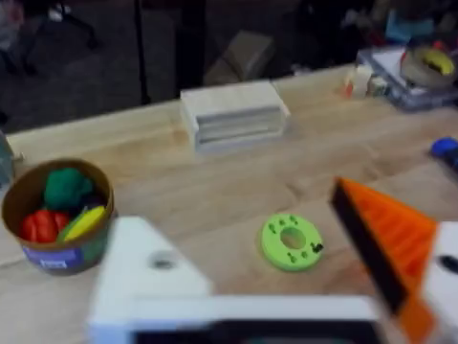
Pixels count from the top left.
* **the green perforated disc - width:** 9.1 centimetres
